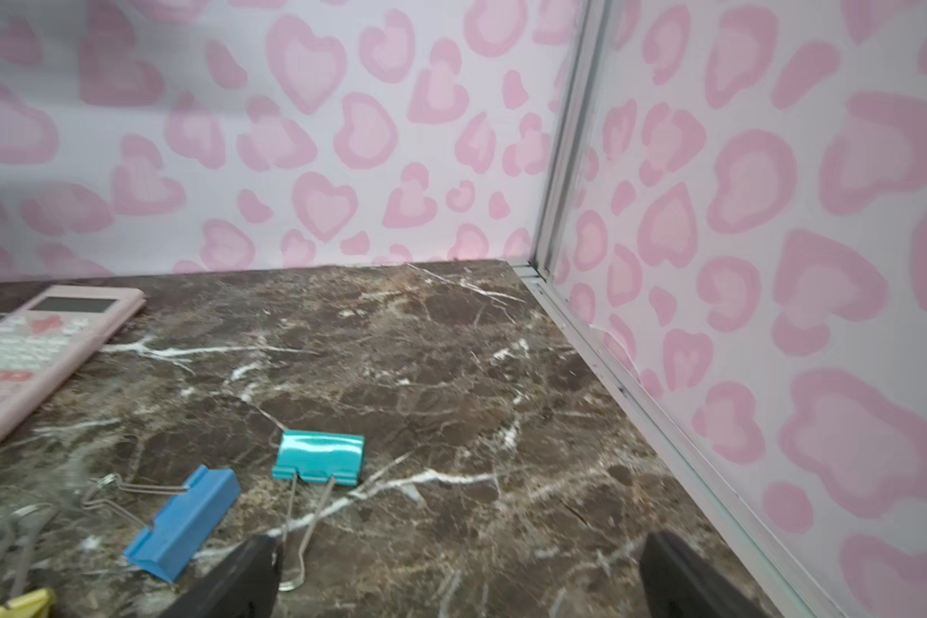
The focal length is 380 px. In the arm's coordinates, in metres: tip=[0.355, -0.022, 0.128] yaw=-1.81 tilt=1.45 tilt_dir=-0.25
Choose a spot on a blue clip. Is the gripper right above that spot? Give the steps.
Blue clip: at (185, 522)
Where the gripper would land: below the picture
Gap right in the picture ≈ -0.133 m
Gap up in the picture ≈ 0.061 m
Picture right, in the arm's axes = (cos(yaw), sin(yaw)) = (cos(-1.81), sin(-1.81)) = (-0.237, -0.972)
Picture up, in the arm's axes = (-sin(yaw), cos(yaw)) = (0.972, -0.237)
Move = gap right * picture right + gap up * picture up = -0.133 * (-0.237, -0.972) + 0.061 * (0.972, -0.237) = (0.091, 0.115) m
New position = tip + move = (0.355, -0.022) + (0.091, 0.115) = (0.446, 0.093) m
Length of the move = sqrt(0.091^2 + 0.115^2) = 0.147 m
Lined up (within 0.02 m)? 0.147 >= 0.02, so no
